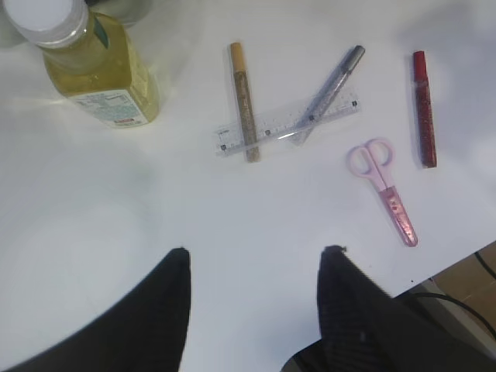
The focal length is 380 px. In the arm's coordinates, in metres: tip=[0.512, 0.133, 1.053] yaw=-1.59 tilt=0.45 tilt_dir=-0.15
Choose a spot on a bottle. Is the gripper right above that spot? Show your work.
Bottle: pixel (94, 65)
Spot straight below the gripper: (235, 223)
Gap right in the picture ≈ -0.099 m
Gap up in the picture ≈ 0.113 m
Picture right, in the arm's axes = (cos(yaw), sin(yaw)) = (cos(-1.59), sin(-1.59)) = (-0.019, -1.000)
Picture up, in the arm's axes = (-sin(yaw), cos(yaw)) = (1.000, -0.019)
Move = gap right × picture right + gap up × picture up = -0.099 × (-0.019, -1.000) + 0.113 × (1.000, -0.019) = (0.115, 0.097) m
Target = tip + move = (0.512, 0.133) + (0.115, 0.097) = (0.627, 0.230) m
Length of the move = √(0.115² + 0.097²) = 0.150 m
Lined up (within 0.02 m)? 0.150 ≥ 0.02, so no
